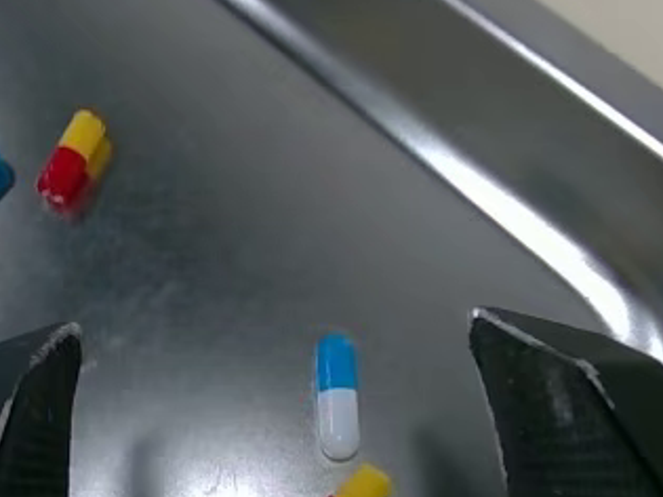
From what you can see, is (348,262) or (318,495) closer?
(318,495)

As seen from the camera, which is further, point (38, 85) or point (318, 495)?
point (38, 85)

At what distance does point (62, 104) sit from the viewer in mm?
177

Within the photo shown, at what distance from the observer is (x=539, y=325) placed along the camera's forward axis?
0.320 ft

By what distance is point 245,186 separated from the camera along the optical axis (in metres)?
0.170

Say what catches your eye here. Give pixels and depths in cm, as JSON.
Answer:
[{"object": "blue-white capsule", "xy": [337, 396], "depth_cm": 14.8}]

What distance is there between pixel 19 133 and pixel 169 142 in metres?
0.033

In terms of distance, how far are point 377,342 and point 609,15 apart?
0.304 feet

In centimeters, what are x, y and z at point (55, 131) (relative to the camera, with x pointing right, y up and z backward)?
(-6.0, 2.6, -17.3)

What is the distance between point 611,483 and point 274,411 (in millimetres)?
83

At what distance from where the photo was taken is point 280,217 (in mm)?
167

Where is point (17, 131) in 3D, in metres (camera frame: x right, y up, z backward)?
(-0.068, 0.026, -0.173)

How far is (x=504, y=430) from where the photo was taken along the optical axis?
0.325 feet

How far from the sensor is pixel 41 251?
0.160 metres

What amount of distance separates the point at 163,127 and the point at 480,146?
0.066m

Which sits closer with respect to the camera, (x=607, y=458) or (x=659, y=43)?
(x=607, y=458)

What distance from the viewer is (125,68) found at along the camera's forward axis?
0.598 feet

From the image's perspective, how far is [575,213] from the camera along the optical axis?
6.47 inches
